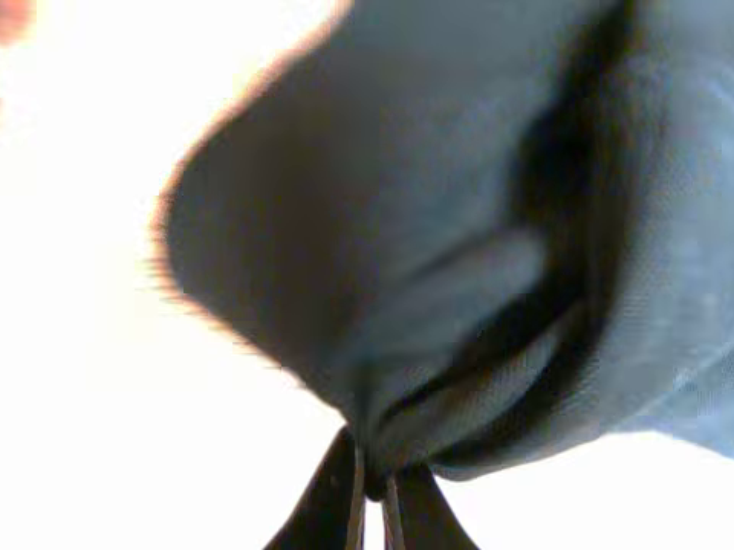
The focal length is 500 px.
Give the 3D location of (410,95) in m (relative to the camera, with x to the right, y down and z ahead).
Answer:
(0.012, -0.051, 0.141)

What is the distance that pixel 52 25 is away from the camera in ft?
0.47

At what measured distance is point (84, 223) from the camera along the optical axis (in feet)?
0.52

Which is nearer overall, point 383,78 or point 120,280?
point 383,78

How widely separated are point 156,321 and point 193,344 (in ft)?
0.05

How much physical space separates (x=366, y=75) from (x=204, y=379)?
4.42 inches

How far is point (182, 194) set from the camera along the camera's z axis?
15.3cm

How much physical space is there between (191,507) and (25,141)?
0.452 ft

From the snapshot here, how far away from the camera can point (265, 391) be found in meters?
0.17

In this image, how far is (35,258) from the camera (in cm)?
16.1

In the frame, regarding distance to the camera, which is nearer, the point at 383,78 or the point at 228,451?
the point at 383,78

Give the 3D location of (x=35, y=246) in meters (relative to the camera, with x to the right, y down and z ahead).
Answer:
(-0.105, -0.009, 0.160)

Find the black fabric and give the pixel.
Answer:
[503, 306]

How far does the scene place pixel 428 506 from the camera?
0.207 feet

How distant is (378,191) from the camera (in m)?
0.15

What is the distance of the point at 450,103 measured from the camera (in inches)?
5.58

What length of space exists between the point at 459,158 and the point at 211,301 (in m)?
0.09
